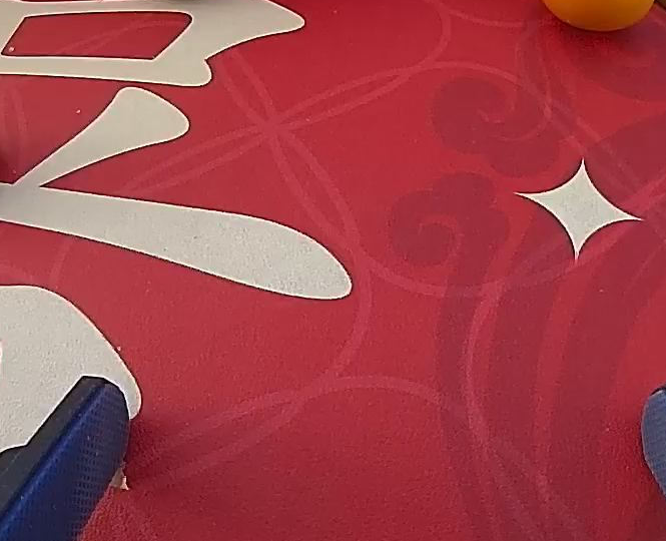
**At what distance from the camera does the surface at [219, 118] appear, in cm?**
Looks like 15.9 centimeters.

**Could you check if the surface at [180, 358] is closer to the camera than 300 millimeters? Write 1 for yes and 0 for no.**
1

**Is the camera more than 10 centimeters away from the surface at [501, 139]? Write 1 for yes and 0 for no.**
1

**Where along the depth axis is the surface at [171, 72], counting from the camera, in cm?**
16.9 centimeters from the camera.

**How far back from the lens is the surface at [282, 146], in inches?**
Approximately 6.0 inches.

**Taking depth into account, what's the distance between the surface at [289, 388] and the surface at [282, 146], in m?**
Estimated: 0.062 meters.

